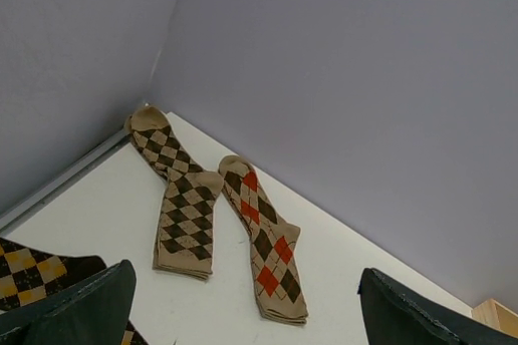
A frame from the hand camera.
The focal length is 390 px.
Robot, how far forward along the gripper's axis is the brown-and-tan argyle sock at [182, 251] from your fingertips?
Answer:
around 22 centimetres
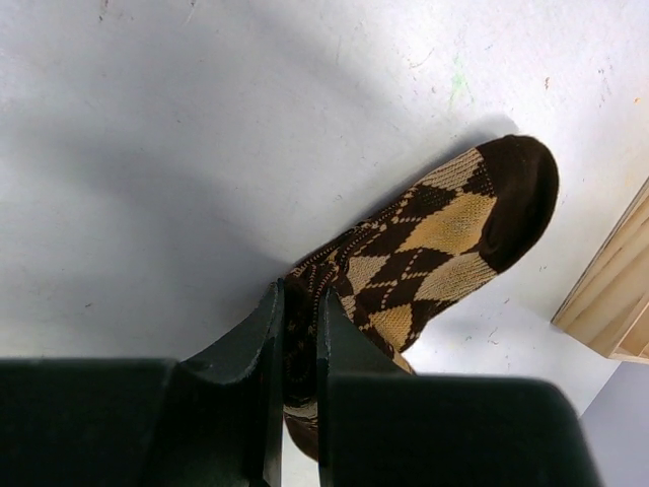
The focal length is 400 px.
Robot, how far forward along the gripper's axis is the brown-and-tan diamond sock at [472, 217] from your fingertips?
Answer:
around 4 centimetres
